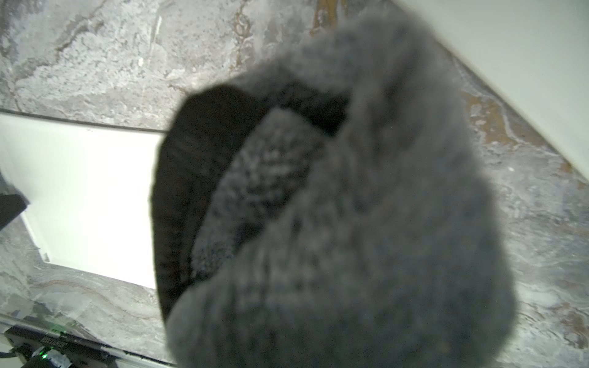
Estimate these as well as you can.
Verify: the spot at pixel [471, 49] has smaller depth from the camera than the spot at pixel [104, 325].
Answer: Yes
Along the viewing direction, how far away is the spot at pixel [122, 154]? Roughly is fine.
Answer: Approximately 16cm
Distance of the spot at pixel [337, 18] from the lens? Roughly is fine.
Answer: Approximately 11cm
